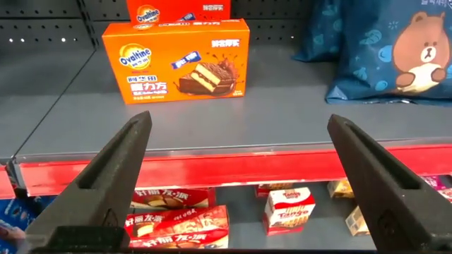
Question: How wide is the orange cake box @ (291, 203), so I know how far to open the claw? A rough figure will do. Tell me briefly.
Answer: Approximately 122 millimeters.

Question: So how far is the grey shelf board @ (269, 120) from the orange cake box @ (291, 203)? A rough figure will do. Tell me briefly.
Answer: 317 millimeters or so.

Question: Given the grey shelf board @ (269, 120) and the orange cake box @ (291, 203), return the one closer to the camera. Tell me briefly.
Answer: Going with the grey shelf board.

